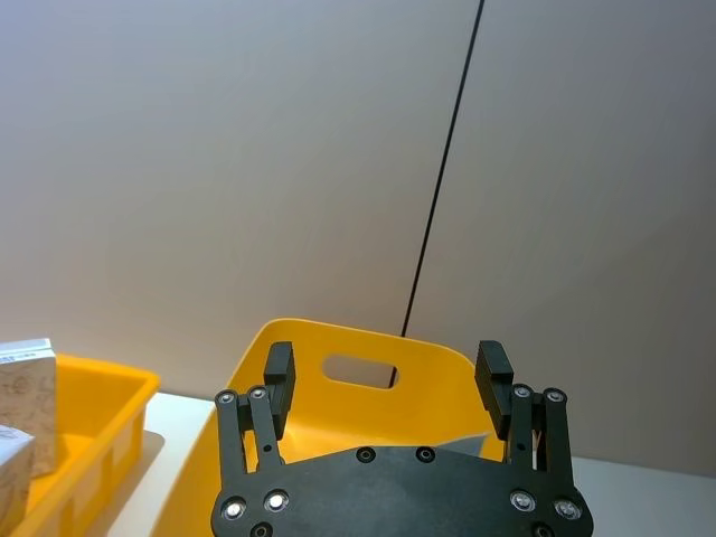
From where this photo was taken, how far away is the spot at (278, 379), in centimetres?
15.3 cm.
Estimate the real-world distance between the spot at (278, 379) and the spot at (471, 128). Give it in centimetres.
33.7 cm.
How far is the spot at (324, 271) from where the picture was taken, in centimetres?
44.5 cm.
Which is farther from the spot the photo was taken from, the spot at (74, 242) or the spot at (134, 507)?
The spot at (74, 242).
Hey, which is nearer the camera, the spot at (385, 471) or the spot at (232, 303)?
The spot at (385, 471).
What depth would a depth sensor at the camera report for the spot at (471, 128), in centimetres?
41.1 cm.
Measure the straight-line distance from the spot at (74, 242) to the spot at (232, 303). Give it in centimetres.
16.4 cm.
